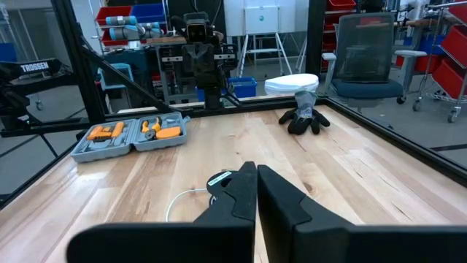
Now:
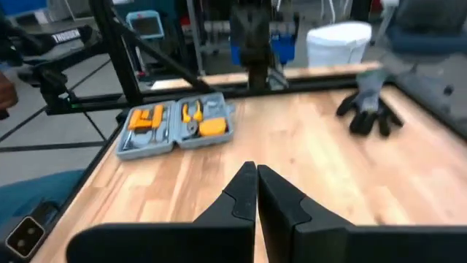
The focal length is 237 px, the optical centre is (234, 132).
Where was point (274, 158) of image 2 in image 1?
[223, 152]
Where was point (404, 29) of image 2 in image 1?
[345, 81]
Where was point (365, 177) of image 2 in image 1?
[297, 158]
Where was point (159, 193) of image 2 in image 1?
[111, 182]
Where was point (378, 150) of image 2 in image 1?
[309, 142]
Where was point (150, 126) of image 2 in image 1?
[110, 135]
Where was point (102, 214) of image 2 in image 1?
[50, 202]
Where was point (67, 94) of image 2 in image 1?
[27, 117]
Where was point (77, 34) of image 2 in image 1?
[46, 66]
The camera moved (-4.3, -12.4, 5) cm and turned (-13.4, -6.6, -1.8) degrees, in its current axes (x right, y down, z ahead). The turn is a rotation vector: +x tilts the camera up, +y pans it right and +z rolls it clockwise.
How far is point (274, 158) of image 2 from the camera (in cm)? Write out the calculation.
In image 1: (223, 152)
Lens distortion: small
Without the rotation = (223, 152) rotated by (13.4, 6.6, 1.8) degrees = (251, 96)
Disparity in y = 96 − 158 = -62 px
Pixels from centre = 96 − 132 = -36 px
Depth = (focal length × move down − pixels from centre × move ahead) / disparity = (237 × (-12.4) − (-36) × 5) / (-62) = (-2938.8 − (-180)) / (-62) = -2758.8 / (-62) = 44.5 cm
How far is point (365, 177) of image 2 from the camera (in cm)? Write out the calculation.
In image 1: (297, 158)
Lens distortion: small
Without the rotation = (297, 158) rotated by (13.4, 6.6, 1.8) degrees = (327, 105)
Disparity in y = 105 − 177 = -72 px
Pixels from centre = 105 − 132 = -27 px
Depth = (focal length × move down − pixels from centre × move ahead) / disparity = (237 × (-12.4) − (-27) × 5) / (-72) = (-2938.8 − (-135)) / (-72) = -2803.8 / (-72) = 38.9 cm
